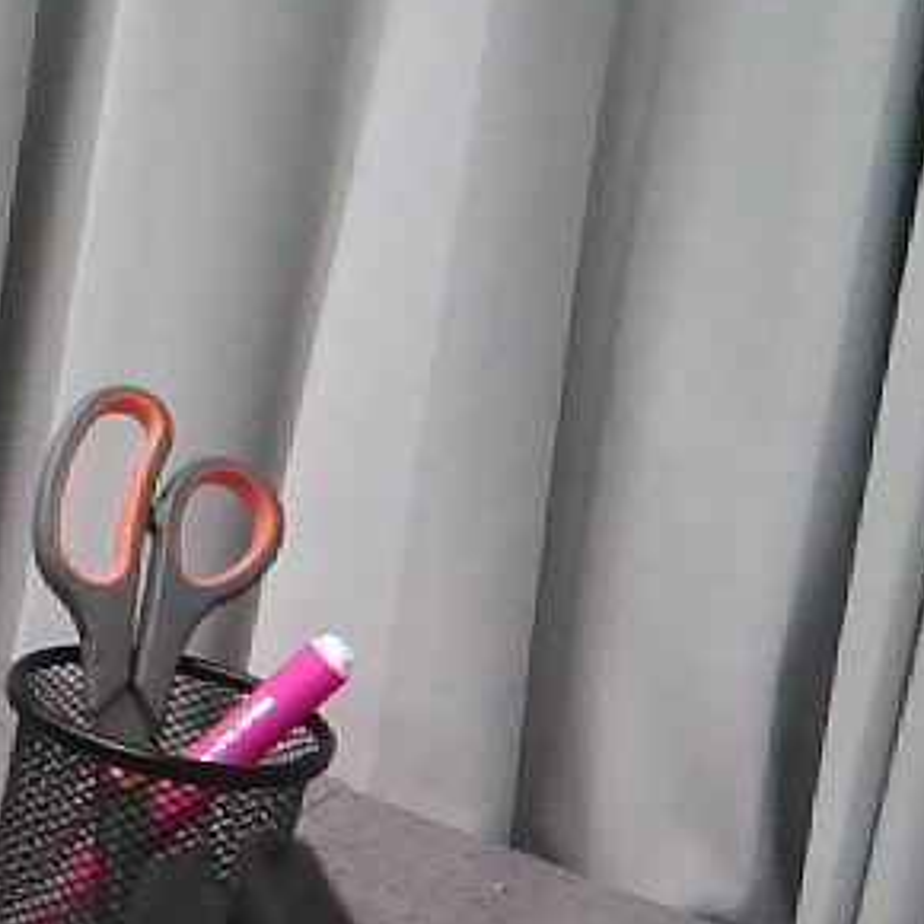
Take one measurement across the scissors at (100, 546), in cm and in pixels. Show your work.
Actual size ≈ 6.0 cm
Edge pixels: (36, 505), (205, 614)
Size in the image = √((205 - 36)² + (614 - 505)²) = 201 px
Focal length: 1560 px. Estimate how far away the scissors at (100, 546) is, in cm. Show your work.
Distance = focal length · actual size / size in the image = 1560 · 6.0 / 201 = 46.6 cm
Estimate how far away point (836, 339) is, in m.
0.607
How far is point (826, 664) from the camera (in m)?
0.633
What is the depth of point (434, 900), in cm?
57.3
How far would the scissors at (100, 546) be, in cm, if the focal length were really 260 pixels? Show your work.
Distance = focal length · actual size / size in the image = 260 · 6.0 / 201 = 7.8 cm
